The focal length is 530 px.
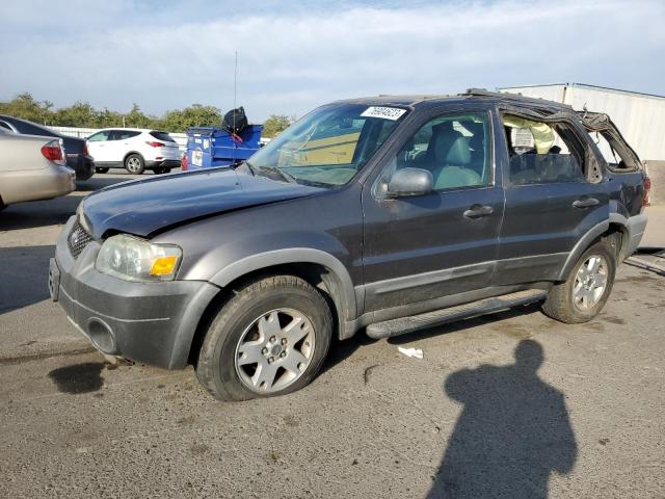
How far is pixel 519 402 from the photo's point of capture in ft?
10.5

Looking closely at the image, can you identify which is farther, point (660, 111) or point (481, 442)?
point (660, 111)

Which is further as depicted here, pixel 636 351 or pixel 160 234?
pixel 636 351

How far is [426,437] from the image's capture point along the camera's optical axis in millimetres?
2809

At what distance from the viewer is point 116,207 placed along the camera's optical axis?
9.96ft

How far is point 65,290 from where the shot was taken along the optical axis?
118 inches

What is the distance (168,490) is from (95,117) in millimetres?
43440

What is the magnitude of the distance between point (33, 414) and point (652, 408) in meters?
3.59

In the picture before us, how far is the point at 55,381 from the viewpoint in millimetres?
3189

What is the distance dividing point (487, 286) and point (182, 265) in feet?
7.39

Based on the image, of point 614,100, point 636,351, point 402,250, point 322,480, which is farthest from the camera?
point 614,100

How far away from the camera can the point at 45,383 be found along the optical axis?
124 inches

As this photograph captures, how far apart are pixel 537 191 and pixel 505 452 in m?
2.00

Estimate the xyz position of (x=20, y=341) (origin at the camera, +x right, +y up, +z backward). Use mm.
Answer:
(-2187, -644, -3691)

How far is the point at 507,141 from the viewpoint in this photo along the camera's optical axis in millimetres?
3934

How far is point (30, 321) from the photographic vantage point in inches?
159

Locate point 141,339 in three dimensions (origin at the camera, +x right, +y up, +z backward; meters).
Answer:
(-0.97, -0.46, -2.69)

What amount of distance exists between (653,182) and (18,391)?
15.0 meters

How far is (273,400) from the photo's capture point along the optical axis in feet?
10.1

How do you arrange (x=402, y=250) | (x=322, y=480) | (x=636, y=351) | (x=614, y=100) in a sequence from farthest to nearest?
(x=614, y=100)
(x=636, y=351)
(x=402, y=250)
(x=322, y=480)

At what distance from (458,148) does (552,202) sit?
893 mm

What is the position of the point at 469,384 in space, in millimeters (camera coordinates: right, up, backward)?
(888, -874, -3424)
